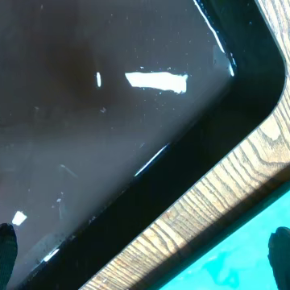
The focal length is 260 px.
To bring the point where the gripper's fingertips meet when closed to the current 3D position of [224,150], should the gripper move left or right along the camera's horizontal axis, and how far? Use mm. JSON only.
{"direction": "right", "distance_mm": 48}

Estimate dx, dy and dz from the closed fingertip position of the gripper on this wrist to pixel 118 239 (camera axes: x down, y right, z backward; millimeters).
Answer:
(26, -15, -70)

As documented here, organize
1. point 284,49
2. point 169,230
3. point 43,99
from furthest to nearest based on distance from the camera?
point 169,230
point 284,49
point 43,99

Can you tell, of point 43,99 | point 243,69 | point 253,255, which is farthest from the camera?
point 253,255

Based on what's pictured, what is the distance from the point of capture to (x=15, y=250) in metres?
0.10

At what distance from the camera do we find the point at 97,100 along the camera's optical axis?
154 millimetres

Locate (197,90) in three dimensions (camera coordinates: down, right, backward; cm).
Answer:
(-3.5, 3.4, -17.1)

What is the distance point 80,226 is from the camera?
0.622 ft

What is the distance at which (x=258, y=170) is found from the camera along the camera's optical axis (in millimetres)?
231

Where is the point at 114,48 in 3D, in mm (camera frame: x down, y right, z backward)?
(-53, -17, -144)

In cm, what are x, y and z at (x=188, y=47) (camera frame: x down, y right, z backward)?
(-5.8, 2.6, -15.7)

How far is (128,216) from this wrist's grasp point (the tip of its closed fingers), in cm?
7.7

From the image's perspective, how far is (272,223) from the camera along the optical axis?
265 millimetres

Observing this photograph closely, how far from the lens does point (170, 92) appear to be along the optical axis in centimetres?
16.6

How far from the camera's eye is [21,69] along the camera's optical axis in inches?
5.30

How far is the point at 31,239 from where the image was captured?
7.19 inches

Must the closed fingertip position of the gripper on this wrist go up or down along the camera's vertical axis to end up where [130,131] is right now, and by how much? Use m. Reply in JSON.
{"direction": "up", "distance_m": 0.043}

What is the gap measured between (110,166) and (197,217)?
10.3 cm

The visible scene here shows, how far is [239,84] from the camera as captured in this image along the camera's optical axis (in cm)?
17.0

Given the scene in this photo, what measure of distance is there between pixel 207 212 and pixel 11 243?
7.01 inches

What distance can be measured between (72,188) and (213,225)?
140 millimetres

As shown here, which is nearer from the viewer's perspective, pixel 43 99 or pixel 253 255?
pixel 43 99

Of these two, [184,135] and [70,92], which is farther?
[184,135]

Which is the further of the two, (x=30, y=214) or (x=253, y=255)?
(x=253, y=255)

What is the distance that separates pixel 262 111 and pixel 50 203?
145mm

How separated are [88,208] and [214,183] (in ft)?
0.35

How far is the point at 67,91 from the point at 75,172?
53mm
